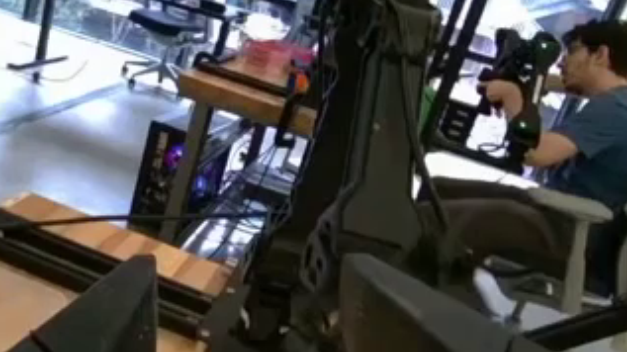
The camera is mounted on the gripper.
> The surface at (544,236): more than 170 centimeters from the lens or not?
yep
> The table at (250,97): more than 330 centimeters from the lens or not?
nope
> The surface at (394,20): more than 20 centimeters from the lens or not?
yep
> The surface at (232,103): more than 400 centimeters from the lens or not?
nope
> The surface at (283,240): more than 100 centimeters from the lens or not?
nope
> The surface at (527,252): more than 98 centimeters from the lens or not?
yep
